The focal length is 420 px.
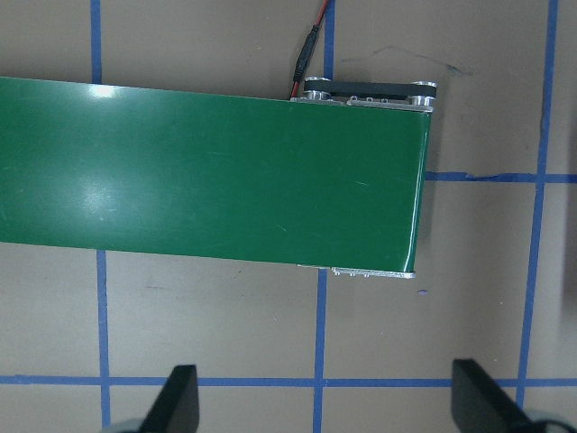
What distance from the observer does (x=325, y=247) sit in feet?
1.290

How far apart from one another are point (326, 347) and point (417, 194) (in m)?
0.208

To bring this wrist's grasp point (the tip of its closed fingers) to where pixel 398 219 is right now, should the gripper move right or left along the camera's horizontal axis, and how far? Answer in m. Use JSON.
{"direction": "right", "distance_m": 0.088}

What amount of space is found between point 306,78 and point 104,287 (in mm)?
317

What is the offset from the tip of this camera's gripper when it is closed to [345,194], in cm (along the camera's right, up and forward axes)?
(3.8, 7.8, 23.0)

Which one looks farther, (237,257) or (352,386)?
(352,386)

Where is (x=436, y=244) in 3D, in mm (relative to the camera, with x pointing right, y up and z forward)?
(160, -35, 466)

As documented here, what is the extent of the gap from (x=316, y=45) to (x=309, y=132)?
115 millimetres

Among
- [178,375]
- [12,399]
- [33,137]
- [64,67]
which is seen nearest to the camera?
[178,375]

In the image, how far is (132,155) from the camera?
1.250ft

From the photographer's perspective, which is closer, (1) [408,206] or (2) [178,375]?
(2) [178,375]

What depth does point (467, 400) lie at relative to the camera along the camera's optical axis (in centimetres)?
13.2

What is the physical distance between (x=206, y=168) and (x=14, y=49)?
24.9 centimetres

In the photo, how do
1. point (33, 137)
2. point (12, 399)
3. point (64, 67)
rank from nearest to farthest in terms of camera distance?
point (33, 137) < point (64, 67) < point (12, 399)

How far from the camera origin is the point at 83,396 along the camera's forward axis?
0.476 metres

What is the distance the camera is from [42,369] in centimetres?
47.1

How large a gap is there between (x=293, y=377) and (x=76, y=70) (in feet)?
1.342

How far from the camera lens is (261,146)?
15.04 inches

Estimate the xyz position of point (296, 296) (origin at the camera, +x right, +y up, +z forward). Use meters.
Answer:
(0.002, -0.093, 0.469)

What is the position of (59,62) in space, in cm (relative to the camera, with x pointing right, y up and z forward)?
(-24.4, 15.7, 43.1)

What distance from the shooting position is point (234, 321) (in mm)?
470

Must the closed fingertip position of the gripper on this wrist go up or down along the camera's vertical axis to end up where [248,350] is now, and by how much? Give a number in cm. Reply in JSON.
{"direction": "down", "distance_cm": 9.6}

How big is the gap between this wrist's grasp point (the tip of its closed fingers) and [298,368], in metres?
0.341

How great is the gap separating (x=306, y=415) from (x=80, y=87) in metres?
0.422

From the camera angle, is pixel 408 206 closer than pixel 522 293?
Yes

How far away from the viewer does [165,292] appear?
464 millimetres

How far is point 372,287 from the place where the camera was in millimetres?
470
